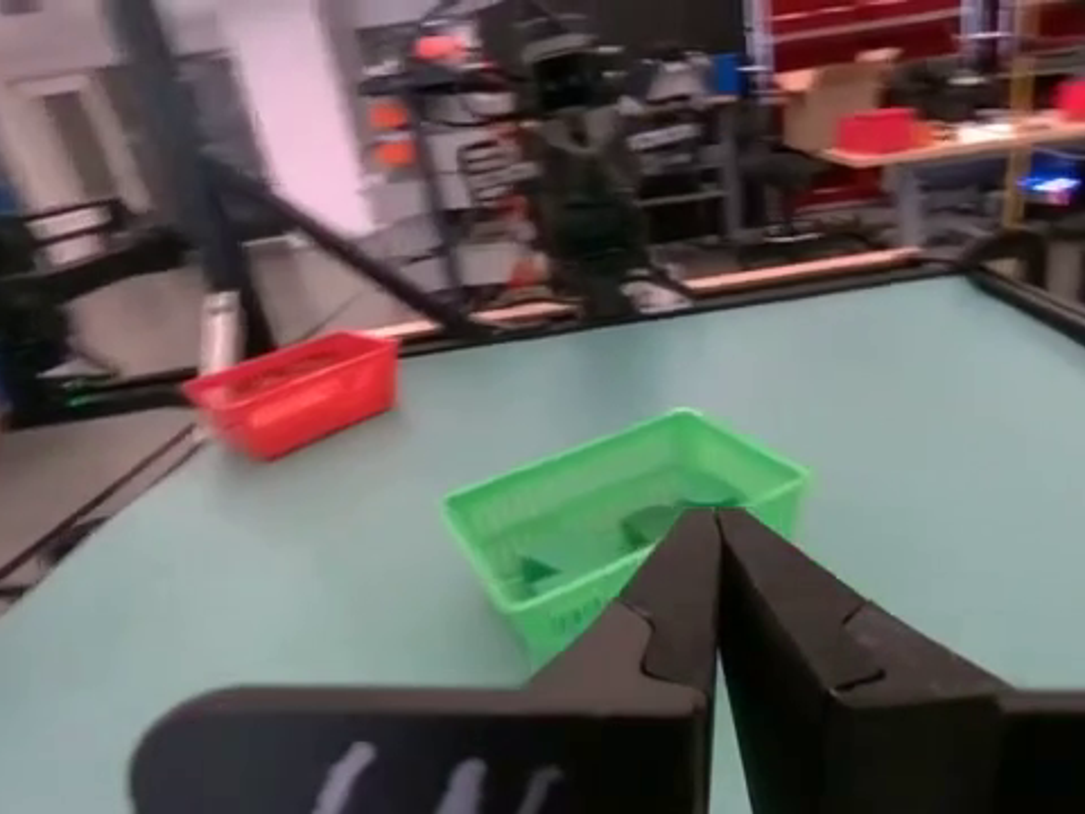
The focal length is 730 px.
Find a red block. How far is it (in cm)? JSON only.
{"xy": [875, 132], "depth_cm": 228.4}
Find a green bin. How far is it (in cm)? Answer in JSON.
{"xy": [559, 527], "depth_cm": 38.2}
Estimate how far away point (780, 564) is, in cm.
8.3
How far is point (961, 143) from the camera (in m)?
2.210
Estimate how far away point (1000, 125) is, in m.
2.373
